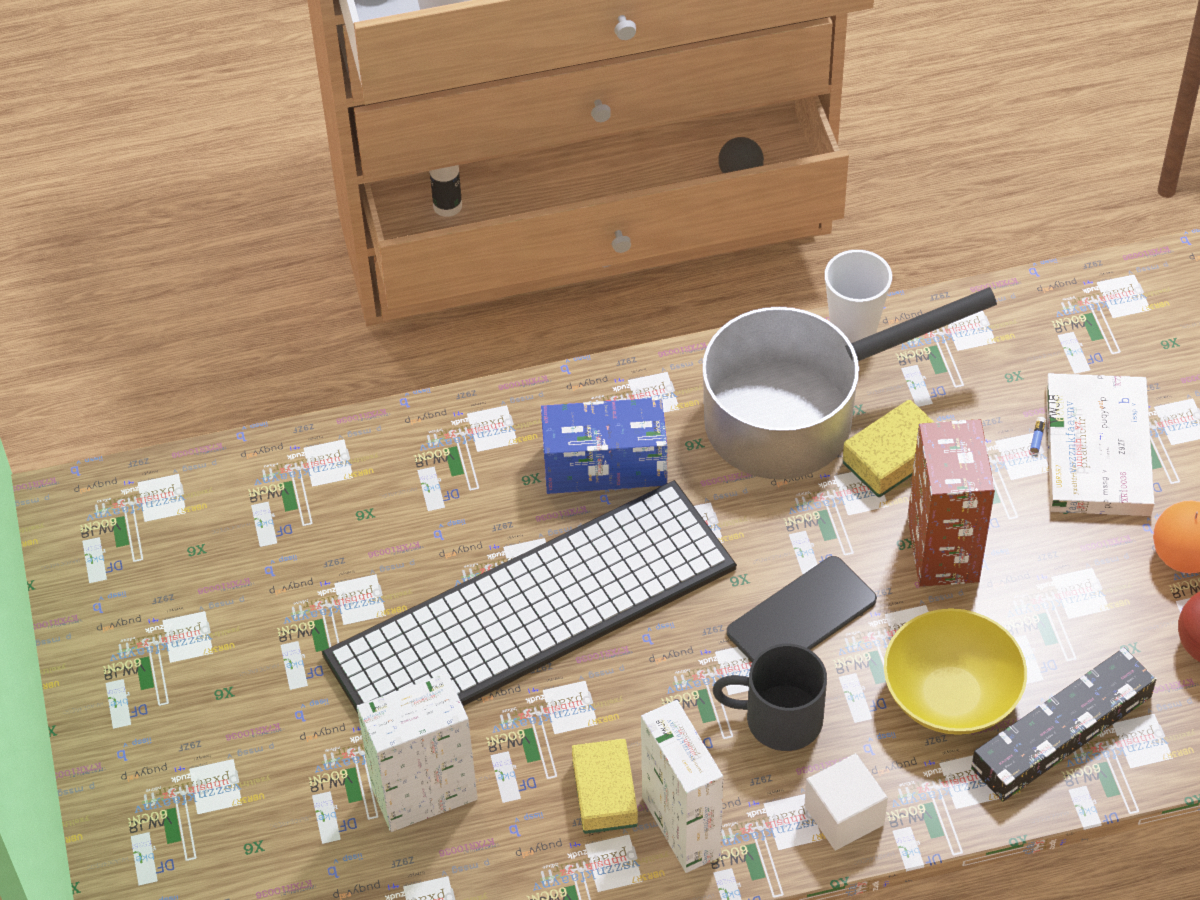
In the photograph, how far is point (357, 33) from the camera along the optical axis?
11.111ft

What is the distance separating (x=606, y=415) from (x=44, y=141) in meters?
1.690

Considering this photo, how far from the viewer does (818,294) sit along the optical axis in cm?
412.6

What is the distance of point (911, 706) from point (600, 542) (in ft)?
1.255

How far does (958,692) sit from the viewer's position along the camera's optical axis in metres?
2.847

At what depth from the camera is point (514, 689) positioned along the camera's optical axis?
2.865 metres

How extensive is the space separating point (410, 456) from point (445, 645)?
0.866 ft

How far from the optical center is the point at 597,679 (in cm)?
287.0

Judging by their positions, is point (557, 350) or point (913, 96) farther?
point (913, 96)

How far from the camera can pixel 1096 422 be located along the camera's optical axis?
302.4cm

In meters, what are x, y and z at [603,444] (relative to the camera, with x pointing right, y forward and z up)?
(0.004, 2.955, 0.006)

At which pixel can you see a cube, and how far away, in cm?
(845,801), 271.3 cm

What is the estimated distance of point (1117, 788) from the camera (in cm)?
278.2

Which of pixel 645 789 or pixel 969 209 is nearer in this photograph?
pixel 645 789

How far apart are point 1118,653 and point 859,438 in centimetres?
37.7

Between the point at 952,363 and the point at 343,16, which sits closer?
the point at 952,363

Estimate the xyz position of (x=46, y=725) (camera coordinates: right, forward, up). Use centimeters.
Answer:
(-57.4, 283.5, -28.6)

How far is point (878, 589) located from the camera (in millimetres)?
2929
